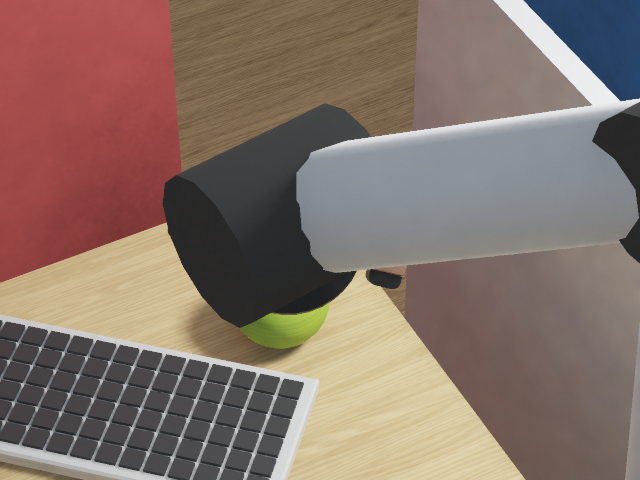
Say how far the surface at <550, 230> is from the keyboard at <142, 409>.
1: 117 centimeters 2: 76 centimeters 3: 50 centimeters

2

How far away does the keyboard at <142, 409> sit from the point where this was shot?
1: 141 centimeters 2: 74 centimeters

1

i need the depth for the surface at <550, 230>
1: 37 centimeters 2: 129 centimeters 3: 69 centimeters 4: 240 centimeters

3

